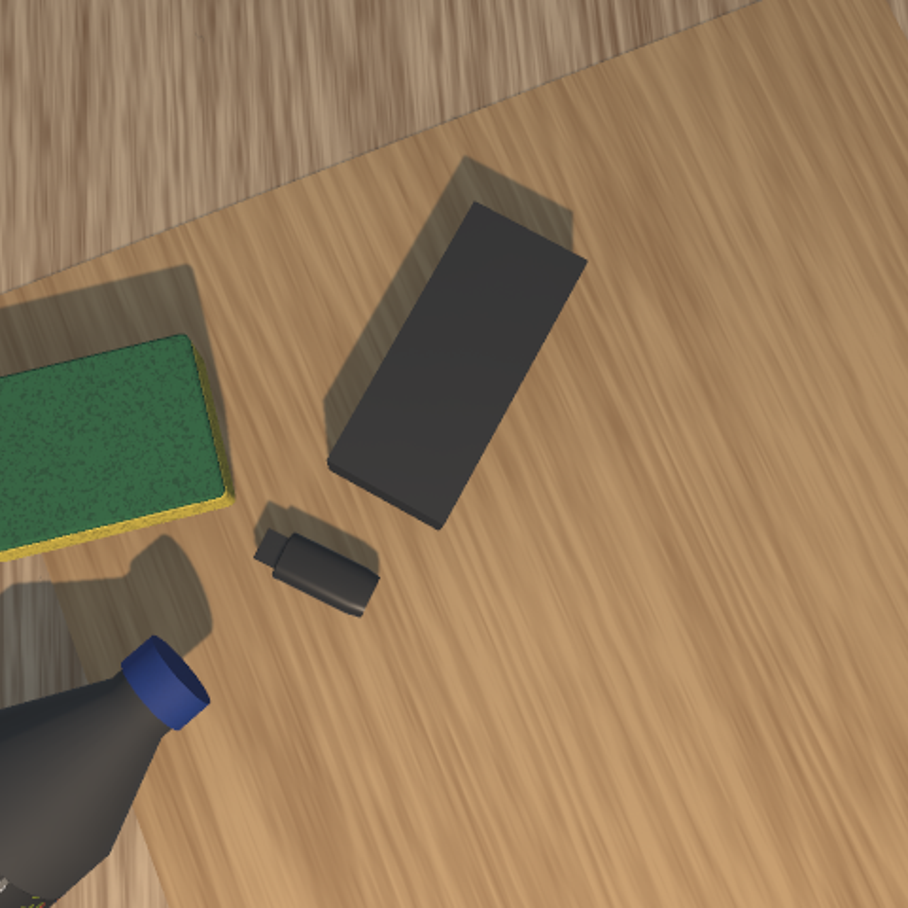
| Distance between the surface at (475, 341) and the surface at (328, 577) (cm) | 10.0 |
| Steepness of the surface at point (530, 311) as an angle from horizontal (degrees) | 0 |
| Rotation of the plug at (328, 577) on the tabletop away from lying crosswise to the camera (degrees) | 25 |
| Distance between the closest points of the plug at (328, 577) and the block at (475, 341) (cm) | 2.5 |
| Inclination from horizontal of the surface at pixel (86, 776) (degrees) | 32 |
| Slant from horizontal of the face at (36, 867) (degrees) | 38 |
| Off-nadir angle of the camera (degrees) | 10 |
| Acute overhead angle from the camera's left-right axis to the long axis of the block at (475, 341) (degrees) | 62 |
